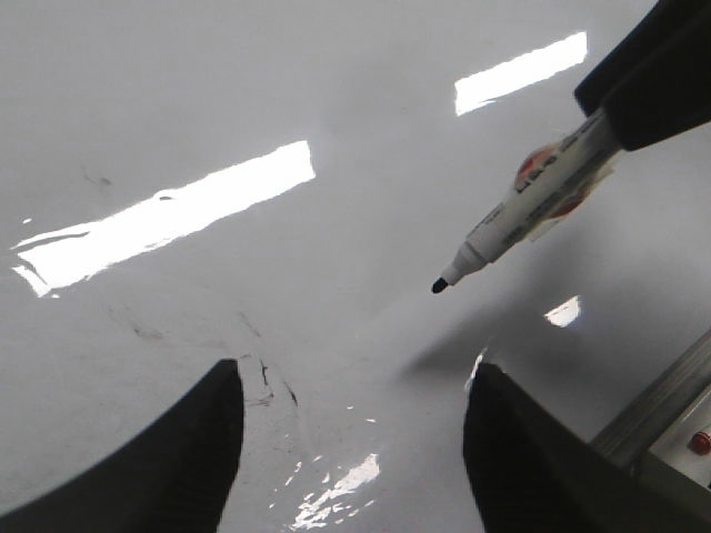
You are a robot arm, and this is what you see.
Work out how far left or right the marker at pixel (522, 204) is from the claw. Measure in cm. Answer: 6.4 cm to the right
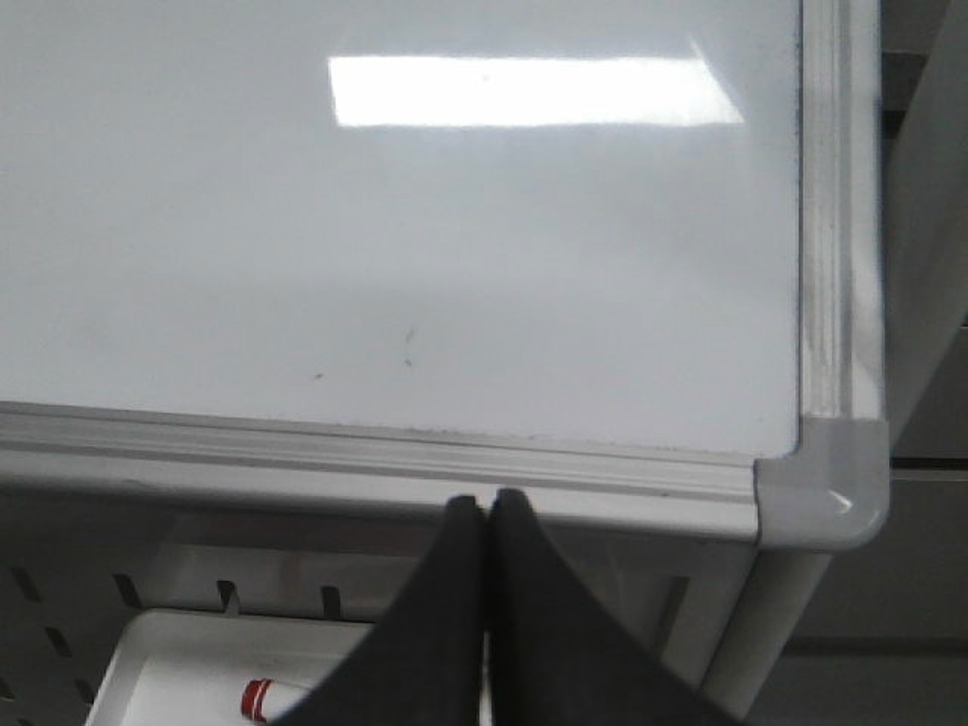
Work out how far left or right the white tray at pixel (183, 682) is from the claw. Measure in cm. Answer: 11.9 cm to the left
